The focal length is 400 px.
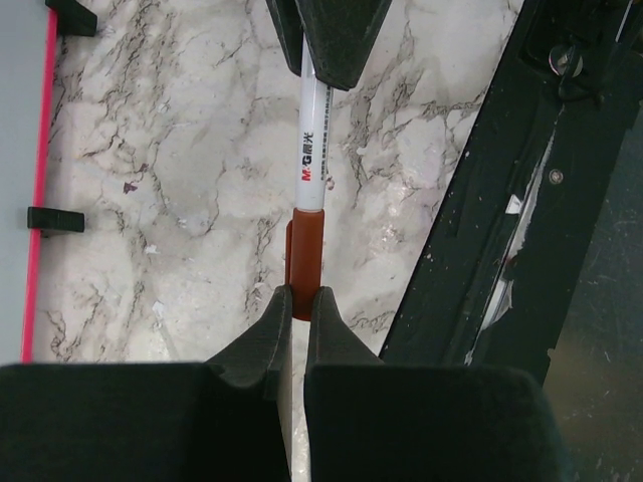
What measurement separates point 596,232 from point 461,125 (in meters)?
0.14

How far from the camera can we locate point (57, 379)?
34 mm

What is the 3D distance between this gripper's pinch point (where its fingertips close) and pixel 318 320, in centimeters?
4.3

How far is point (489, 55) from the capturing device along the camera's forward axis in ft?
1.05

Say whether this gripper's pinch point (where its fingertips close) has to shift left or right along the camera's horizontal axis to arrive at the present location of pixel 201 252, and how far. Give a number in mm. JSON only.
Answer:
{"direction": "left", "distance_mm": 79}

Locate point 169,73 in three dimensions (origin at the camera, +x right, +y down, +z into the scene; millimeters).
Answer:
(-112, -124, 282)

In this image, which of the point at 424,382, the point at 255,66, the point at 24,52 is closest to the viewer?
the point at 424,382

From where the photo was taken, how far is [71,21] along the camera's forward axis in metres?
0.26

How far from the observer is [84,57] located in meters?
0.28

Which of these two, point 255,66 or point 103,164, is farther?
point 255,66

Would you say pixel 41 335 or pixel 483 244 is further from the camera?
pixel 483 244

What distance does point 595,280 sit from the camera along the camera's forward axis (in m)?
0.31

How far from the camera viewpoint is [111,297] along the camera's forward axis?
263 mm

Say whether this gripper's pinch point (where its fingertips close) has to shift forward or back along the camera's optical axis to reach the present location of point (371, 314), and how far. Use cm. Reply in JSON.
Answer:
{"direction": "forward", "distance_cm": 13.7}

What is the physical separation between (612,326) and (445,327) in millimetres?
139

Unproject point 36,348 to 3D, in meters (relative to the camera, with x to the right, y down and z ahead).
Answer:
(-0.187, 0.067, 0.253)

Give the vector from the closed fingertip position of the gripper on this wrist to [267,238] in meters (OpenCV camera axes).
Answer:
(-0.034, -0.024, 0.132)

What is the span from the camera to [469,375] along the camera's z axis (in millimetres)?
34

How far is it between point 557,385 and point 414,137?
0.720ft

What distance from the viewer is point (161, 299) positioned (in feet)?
0.88

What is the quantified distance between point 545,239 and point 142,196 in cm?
30.4

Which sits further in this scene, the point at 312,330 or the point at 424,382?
the point at 312,330

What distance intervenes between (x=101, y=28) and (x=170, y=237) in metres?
0.16

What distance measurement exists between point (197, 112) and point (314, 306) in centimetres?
21.6

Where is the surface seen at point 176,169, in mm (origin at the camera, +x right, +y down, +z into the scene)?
(-105, -54, 277)

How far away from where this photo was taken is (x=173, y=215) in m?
0.27

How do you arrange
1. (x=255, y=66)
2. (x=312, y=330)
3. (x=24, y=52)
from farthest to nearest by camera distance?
(x=255, y=66), (x=24, y=52), (x=312, y=330)
